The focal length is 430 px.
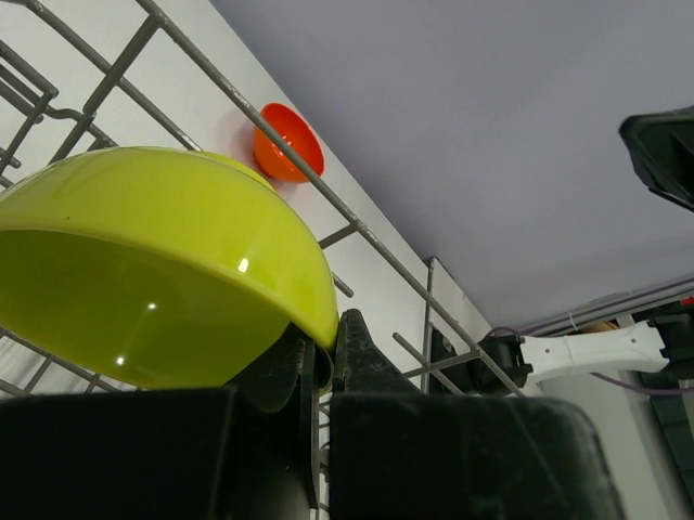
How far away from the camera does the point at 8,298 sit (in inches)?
5.39

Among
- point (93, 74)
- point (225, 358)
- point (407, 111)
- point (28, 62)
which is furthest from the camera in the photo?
point (407, 111)

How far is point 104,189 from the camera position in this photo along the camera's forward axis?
0.09 metres

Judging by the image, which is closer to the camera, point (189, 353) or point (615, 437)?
point (189, 353)

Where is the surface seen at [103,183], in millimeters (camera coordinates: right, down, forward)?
(-55, -18, 93)

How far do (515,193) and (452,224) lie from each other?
0.445 feet

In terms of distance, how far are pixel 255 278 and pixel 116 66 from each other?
0.13m

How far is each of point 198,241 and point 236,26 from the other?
734 millimetres

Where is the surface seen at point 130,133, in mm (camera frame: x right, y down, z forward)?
(-217, -131, 416)

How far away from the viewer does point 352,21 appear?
660 millimetres

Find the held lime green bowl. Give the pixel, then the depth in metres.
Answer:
(152,271), 0.170 metres

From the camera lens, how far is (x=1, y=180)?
23.7 centimetres

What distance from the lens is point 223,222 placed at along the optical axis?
0.10 m

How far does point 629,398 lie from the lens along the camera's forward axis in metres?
2.23

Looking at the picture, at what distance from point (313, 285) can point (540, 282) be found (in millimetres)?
917

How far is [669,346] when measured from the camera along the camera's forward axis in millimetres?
581

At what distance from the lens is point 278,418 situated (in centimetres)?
5.4

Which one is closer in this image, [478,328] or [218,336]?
[218,336]
